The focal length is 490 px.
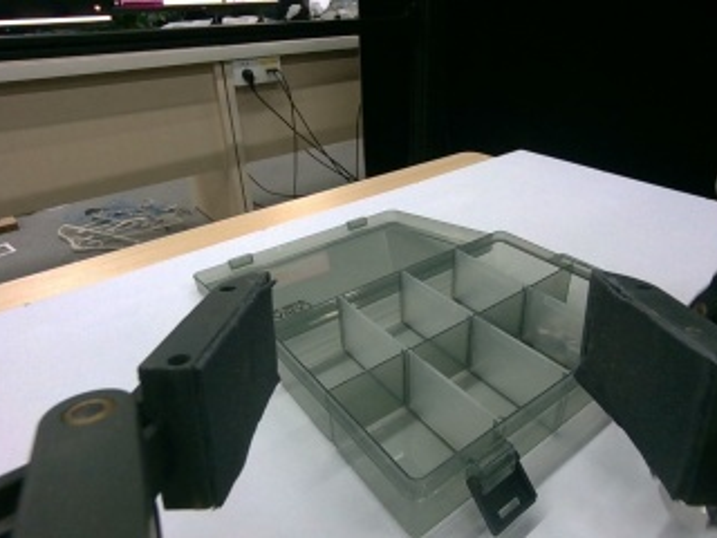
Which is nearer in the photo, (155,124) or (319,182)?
(155,124)

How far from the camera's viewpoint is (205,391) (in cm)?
6.9

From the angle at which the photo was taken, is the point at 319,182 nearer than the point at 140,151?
No

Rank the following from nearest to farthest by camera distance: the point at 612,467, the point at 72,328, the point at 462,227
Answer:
the point at 612,467 → the point at 72,328 → the point at 462,227

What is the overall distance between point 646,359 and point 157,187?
2.68 metres

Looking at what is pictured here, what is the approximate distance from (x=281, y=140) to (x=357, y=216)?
1326mm

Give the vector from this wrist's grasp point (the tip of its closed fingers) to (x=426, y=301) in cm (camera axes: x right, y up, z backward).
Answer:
(2.5, -1.3, -18.9)

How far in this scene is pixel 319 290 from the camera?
0.37 meters

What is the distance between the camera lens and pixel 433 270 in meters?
0.34

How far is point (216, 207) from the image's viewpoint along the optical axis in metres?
2.04

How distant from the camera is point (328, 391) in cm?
22.6

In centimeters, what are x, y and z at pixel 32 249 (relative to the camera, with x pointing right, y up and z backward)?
(-127.5, 7.5, -198.8)

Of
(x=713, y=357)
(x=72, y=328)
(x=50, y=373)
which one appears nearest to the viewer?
(x=713, y=357)

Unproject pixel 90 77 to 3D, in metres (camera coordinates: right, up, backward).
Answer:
(-0.734, 0.528, -1.384)

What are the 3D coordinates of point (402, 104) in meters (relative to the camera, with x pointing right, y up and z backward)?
(0.132, 0.489, -1.439)

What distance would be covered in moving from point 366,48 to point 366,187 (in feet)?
3.19

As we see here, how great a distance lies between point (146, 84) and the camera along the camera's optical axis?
57.37 inches

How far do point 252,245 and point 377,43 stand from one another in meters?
1.14

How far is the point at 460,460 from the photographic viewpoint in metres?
0.19

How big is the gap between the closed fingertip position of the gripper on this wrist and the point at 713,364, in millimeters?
58

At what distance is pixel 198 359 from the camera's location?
0.07 metres

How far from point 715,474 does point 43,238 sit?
242.0cm

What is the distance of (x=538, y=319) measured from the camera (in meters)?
0.29

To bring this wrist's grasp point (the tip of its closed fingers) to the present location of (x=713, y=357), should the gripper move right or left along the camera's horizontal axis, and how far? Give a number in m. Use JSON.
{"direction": "right", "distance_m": 0.034}

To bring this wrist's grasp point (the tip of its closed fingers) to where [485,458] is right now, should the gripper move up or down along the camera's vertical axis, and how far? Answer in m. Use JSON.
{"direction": "down", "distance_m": 0.070}

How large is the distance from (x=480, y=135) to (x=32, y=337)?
1.21m

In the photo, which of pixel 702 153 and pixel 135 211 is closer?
pixel 702 153
